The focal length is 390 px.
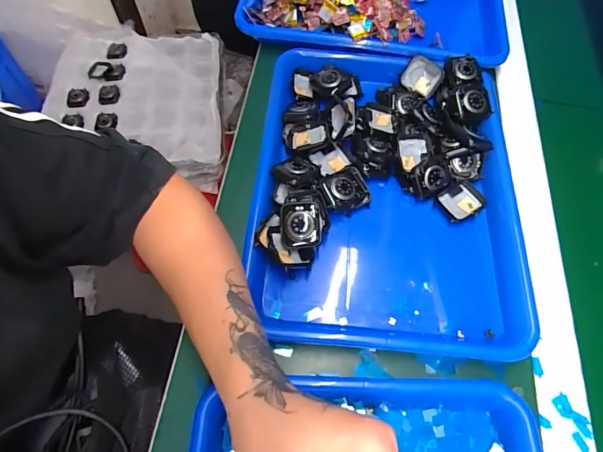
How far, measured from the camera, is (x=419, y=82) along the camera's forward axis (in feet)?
1.488

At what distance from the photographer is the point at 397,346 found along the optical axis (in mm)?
307

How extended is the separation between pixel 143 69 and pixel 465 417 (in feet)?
2.635

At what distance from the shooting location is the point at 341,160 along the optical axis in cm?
41.4

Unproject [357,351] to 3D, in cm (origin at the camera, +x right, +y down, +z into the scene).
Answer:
(4.8, 10.7, 33.1)

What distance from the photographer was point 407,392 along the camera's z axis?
29.5 centimetres

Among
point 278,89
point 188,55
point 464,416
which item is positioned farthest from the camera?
point 188,55

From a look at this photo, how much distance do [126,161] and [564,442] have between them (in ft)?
1.359

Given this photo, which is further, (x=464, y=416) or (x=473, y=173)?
(x=473, y=173)

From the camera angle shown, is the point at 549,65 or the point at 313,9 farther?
the point at 549,65

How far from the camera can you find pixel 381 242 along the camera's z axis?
1.243ft

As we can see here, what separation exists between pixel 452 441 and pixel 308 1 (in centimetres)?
49.5

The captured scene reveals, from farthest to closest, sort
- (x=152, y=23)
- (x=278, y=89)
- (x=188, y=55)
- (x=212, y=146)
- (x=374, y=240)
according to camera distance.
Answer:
(x=152, y=23) → (x=188, y=55) → (x=212, y=146) → (x=278, y=89) → (x=374, y=240)

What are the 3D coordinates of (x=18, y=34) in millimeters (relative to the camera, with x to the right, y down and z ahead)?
(-835, -567, 1146)

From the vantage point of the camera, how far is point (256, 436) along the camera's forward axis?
0.202 m

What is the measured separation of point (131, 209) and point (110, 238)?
0.120ft

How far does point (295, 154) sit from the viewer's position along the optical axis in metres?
0.396

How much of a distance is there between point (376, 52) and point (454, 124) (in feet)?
0.431

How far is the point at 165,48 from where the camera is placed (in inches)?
31.72

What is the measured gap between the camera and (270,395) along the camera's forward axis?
21.7cm

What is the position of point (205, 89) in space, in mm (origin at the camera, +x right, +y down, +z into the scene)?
(-188, -267, 761)

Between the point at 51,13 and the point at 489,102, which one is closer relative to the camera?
the point at 489,102

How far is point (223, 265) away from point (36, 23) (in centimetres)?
120.4
